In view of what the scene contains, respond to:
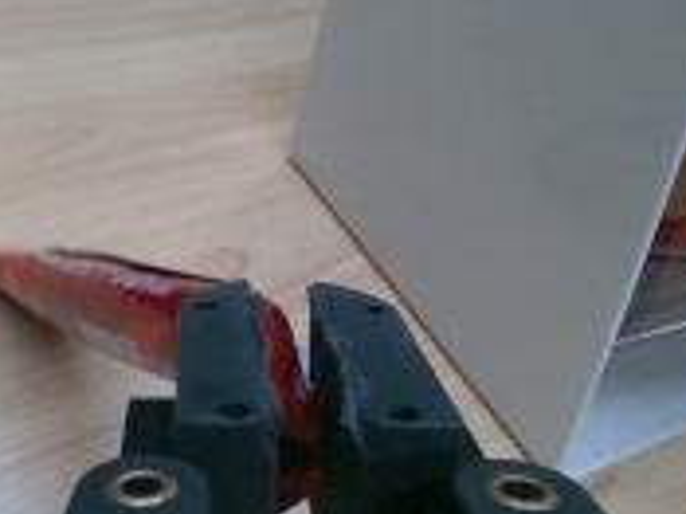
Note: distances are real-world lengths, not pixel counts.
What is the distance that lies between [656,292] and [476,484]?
11.4 centimetres

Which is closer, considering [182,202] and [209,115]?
[182,202]

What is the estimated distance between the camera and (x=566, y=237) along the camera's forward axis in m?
0.182

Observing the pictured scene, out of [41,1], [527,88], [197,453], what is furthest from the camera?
[41,1]

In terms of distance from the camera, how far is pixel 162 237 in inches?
8.89

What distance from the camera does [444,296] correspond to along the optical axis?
0.709 feet

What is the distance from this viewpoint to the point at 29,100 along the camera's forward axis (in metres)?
0.255

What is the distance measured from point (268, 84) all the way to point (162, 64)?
0.037 m

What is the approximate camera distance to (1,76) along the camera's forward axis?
10.24 inches

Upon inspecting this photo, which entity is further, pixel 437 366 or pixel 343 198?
pixel 343 198

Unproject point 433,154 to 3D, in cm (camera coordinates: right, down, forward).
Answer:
(2.0, -2.4, 21.0)

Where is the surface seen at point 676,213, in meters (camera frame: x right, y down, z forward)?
(0.060, -0.008, 0.169)

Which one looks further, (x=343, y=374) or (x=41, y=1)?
(x=41, y=1)

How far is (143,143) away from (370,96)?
0.073m

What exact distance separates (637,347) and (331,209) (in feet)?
0.294

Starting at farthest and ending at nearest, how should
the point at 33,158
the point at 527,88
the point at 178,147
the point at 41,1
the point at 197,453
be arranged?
the point at 41,1
the point at 178,147
the point at 33,158
the point at 527,88
the point at 197,453

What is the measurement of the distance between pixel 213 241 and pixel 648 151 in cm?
11.2

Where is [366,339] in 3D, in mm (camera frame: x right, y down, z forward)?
(2, 9, 99)

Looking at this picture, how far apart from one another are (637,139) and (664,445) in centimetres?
9.0

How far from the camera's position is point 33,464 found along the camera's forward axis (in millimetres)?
166

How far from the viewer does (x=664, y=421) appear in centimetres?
22.2

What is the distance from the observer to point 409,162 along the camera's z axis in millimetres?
218

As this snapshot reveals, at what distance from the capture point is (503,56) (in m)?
0.186
